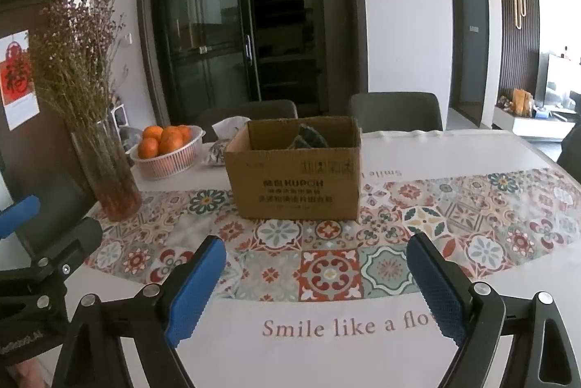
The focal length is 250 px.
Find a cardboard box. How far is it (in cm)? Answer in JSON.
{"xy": [275, 181], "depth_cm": 43.1}
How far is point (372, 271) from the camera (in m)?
0.358
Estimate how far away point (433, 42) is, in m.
1.375
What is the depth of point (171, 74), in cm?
159.0
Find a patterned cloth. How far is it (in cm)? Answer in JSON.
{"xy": [494, 222], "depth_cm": 40.4}
